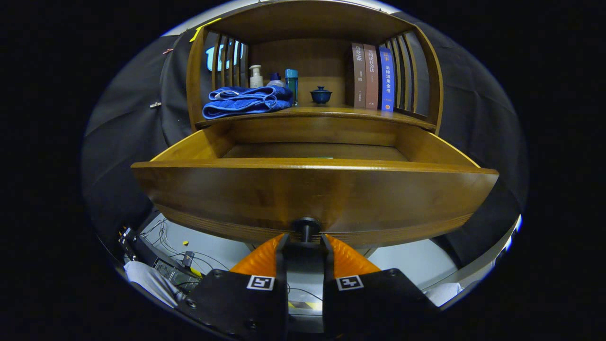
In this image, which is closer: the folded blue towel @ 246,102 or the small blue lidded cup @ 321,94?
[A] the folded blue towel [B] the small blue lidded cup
A
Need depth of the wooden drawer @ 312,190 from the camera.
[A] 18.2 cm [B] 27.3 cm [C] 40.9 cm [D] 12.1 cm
D
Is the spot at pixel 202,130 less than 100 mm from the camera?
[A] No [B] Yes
A
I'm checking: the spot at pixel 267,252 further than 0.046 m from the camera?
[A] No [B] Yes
B
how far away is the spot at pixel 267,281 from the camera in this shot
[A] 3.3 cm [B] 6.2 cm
B
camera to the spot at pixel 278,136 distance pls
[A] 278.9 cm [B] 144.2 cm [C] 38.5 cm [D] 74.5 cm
C
